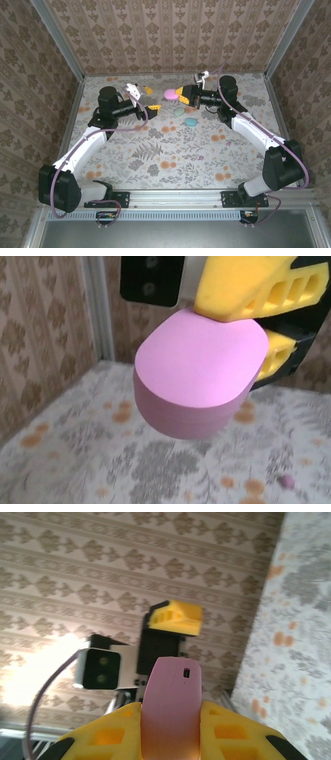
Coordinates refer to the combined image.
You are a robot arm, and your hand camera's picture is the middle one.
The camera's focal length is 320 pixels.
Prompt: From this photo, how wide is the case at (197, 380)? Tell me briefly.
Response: I'd put it at 4.0 centimetres.

